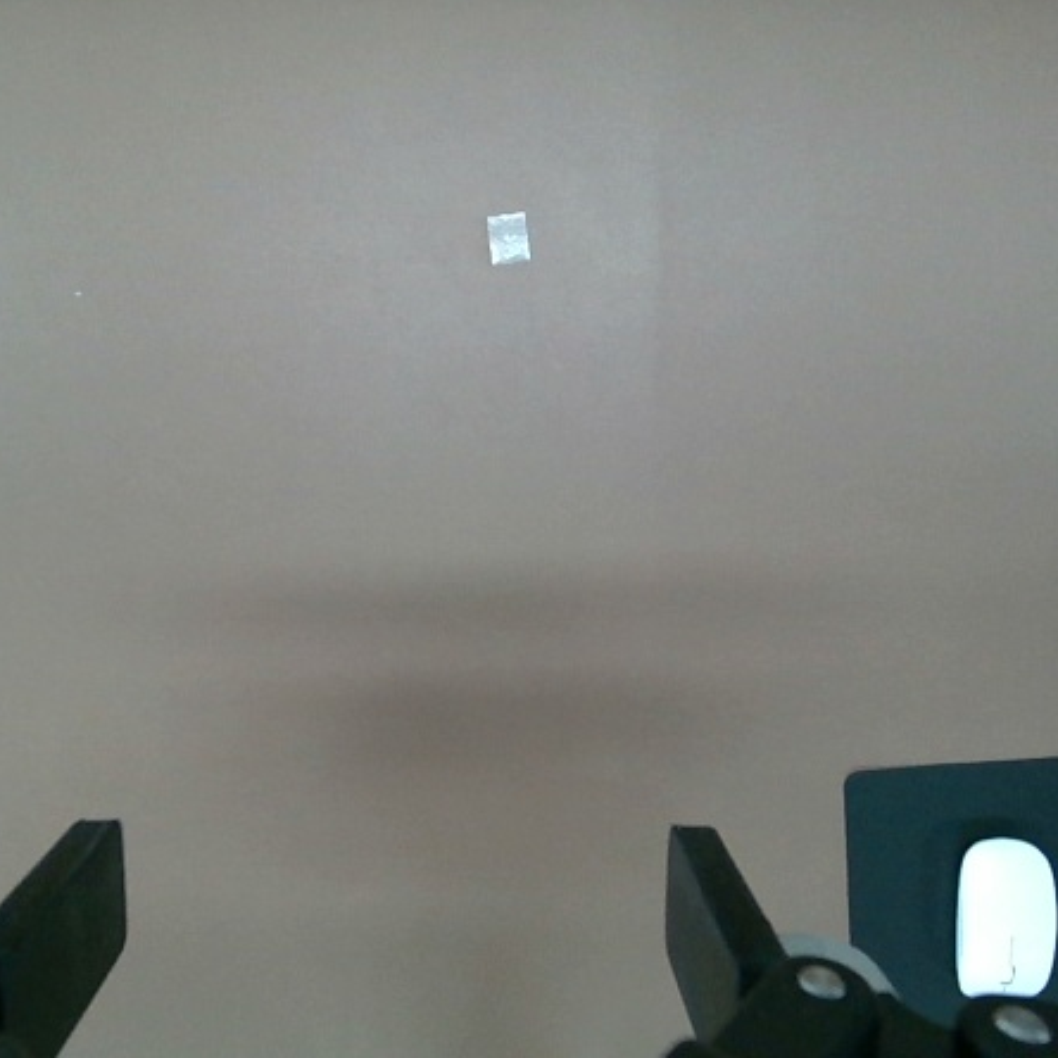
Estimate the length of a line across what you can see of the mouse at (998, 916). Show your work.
Real size ≈ 6.0 cm
Endpoints: (956, 916), (1056, 916)
Size in pixels = 1056 - 956 = 100 px
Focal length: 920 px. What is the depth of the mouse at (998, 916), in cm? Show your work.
Distance from the camera = focal length × real size / size in pixels = 920 × 6.0 / 100 = 55.2 cm
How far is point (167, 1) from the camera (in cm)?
56.0
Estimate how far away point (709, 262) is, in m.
0.561
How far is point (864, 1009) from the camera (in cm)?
10.0
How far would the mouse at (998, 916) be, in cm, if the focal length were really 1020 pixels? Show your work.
Distance from the camera = focal length × real size / size in pixels = 1020 × 6.0 / 100 = 61.2 cm
